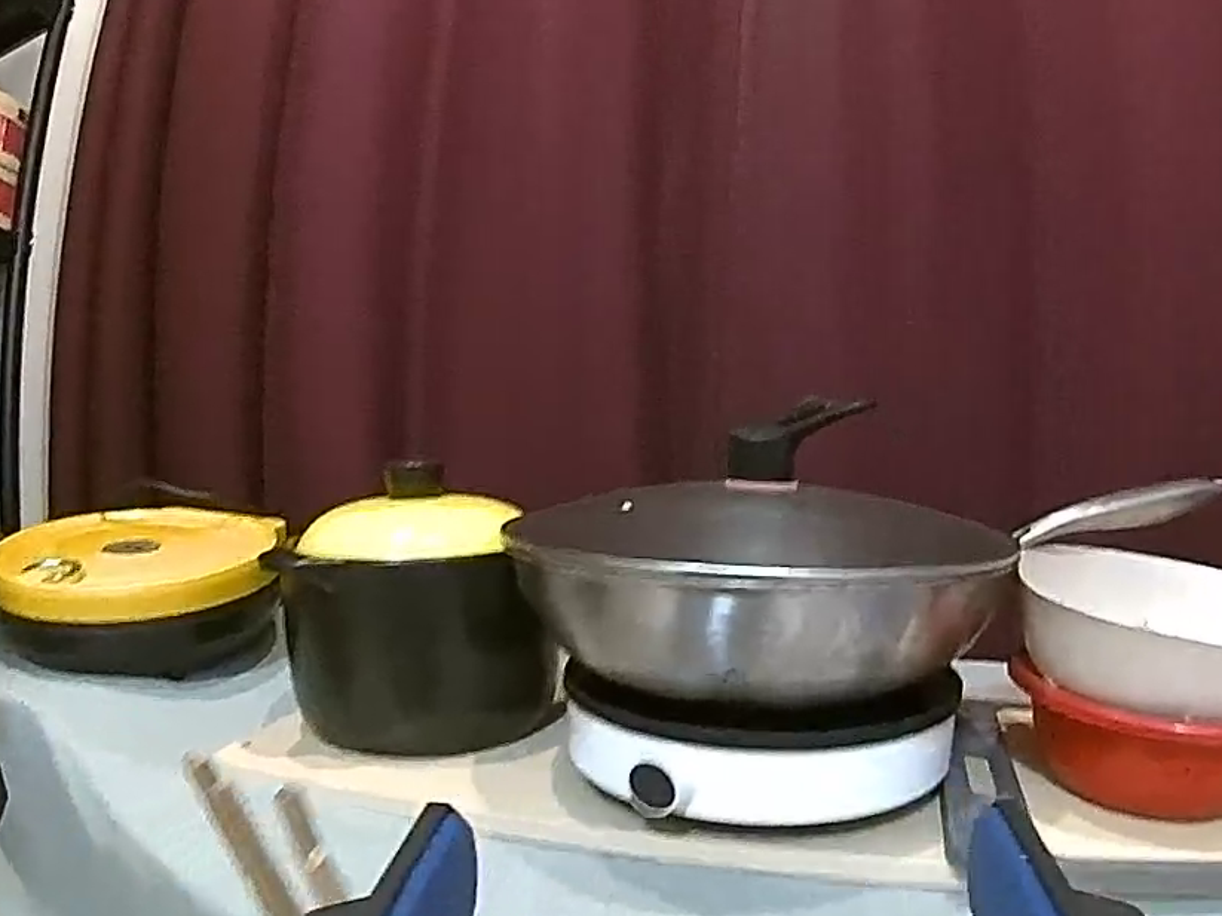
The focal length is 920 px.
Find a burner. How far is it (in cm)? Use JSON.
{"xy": [743, 766], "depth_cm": 48.5}
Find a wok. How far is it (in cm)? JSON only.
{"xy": [760, 585], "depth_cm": 44.3}
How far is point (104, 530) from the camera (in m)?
0.76
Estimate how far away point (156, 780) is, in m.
0.54
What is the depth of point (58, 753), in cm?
53.7
